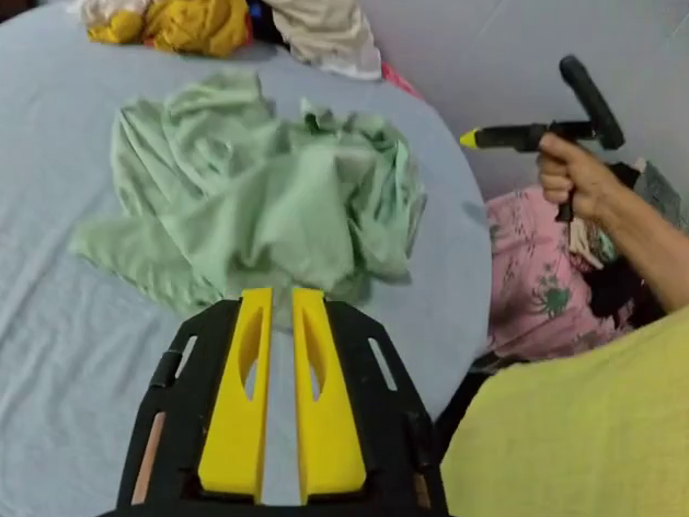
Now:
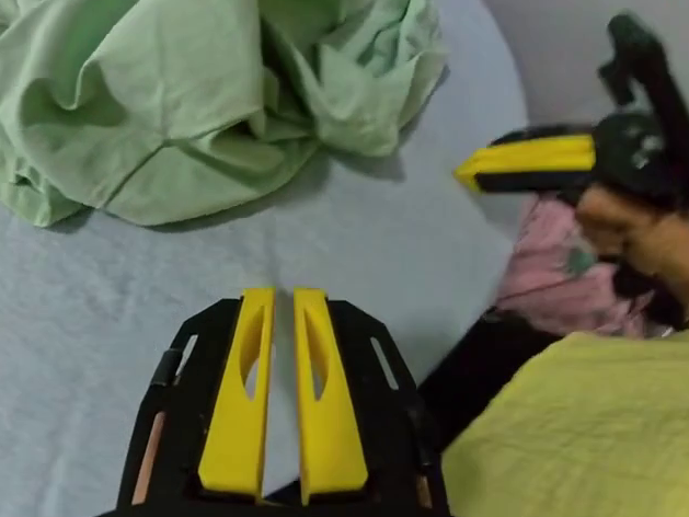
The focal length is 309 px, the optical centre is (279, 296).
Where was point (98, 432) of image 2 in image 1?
[268, 460]
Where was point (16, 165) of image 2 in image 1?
[190, 295]
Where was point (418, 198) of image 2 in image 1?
[422, 294]
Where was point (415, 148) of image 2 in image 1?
[415, 261]
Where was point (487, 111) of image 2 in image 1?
[456, 218]
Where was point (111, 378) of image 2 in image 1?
[275, 423]
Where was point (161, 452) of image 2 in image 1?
on the gripper
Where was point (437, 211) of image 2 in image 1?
[435, 300]
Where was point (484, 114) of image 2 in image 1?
[454, 221]
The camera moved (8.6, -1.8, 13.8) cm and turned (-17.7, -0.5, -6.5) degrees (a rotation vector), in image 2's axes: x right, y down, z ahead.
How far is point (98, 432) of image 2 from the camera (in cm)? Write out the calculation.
In image 1: (268, 460)
Lens distortion: too large to triangulate
Depth ≈ 15.2 cm
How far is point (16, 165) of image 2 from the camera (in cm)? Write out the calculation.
In image 1: (190, 295)
Lens distortion: too large to triangulate
Depth ≈ 14.1 cm
